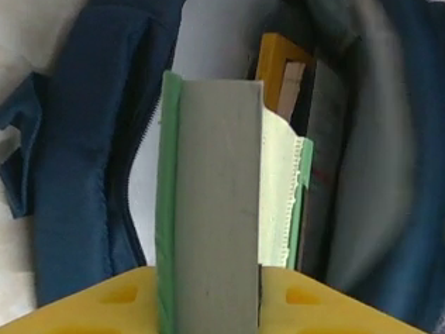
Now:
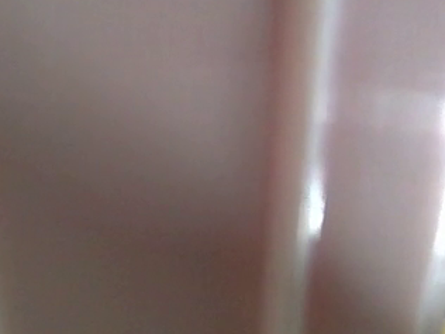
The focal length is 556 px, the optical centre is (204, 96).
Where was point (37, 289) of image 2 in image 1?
out of view
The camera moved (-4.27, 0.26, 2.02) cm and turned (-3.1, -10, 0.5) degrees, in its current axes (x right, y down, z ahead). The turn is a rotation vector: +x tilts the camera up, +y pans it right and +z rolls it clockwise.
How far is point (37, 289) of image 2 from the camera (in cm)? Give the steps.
Same point in image 1: out of view, so can't triangulate
Depth ~ 6.2 cm
